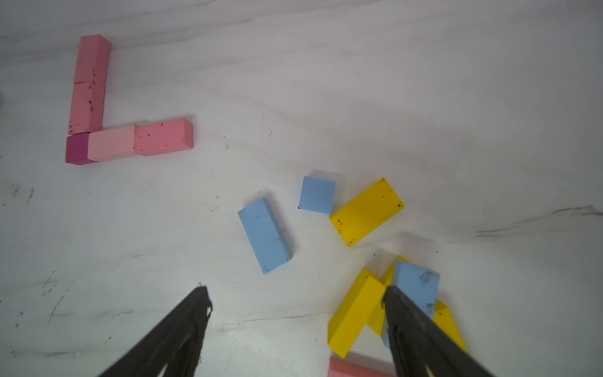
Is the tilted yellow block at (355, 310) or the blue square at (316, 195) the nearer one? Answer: tilted yellow block
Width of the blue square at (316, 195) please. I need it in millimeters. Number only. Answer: 31
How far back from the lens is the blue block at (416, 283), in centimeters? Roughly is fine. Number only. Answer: 16
